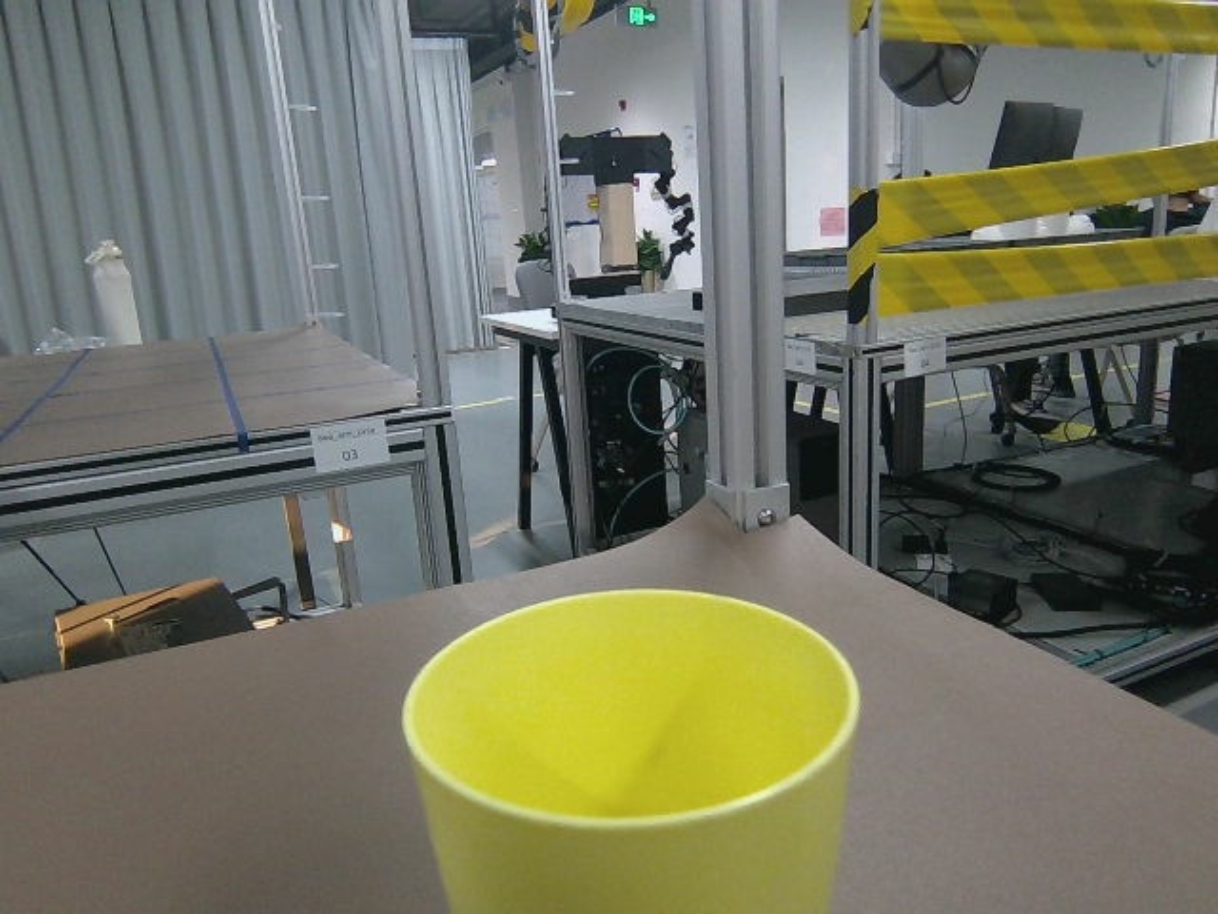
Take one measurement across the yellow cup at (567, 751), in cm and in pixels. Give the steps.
Actual span ≈ 7.2 cm
Edges: (410, 751), (851, 751)
Span in the image = 851 - 410 = 441 px
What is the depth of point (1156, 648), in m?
1.751
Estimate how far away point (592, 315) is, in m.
2.082
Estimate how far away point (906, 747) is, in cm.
29.6
